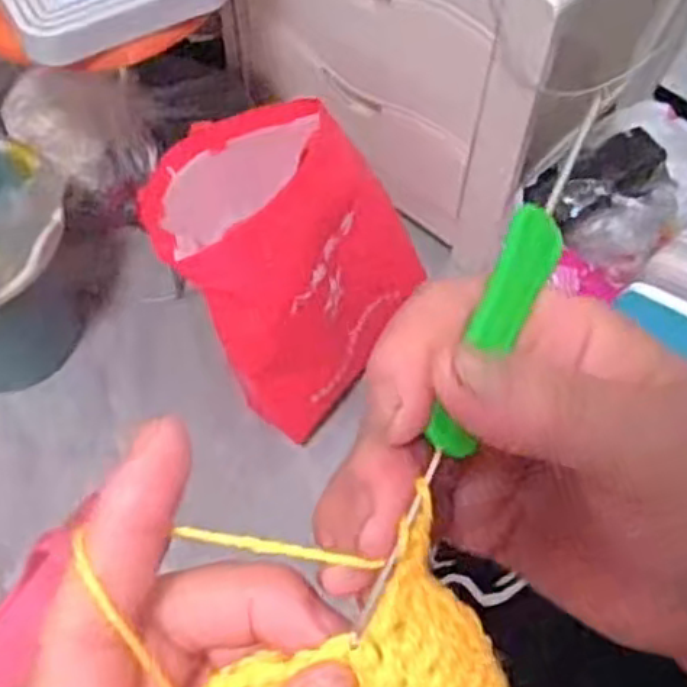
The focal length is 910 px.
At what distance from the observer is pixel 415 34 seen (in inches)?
40.92

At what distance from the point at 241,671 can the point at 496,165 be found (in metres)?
0.952

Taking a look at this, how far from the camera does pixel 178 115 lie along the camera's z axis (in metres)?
1.268

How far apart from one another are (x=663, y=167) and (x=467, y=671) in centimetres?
99.5

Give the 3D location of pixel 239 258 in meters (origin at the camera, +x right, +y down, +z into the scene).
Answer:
(-0.104, -0.086, 0.908)

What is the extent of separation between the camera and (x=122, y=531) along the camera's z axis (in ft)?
0.585

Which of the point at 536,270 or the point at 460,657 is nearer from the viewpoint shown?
the point at 460,657

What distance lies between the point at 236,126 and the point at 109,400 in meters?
0.398

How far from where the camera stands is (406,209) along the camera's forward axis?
1.272 meters

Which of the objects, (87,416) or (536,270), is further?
(87,416)

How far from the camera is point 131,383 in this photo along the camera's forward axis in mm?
1218

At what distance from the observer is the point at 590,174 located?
103.5cm

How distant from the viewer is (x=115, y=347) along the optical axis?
47.51 inches

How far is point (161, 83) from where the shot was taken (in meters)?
1.259

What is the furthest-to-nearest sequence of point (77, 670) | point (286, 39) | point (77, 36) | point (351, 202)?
point (286, 39) → point (351, 202) → point (77, 36) → point (77, 670)

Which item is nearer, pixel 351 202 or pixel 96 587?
pixel 96 587

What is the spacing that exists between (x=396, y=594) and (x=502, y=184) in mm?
946

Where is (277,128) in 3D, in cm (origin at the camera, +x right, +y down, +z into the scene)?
(-7.5, -24.5, 101.5)

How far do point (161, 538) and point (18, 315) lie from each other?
1.074 m

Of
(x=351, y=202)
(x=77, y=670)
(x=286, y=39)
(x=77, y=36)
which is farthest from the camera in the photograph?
(x=286, y=39)

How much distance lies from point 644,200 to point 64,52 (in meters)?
0.659

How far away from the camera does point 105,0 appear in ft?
2.907

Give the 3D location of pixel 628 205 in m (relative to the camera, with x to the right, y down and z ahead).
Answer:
(0.317, -0.155, 1.015)
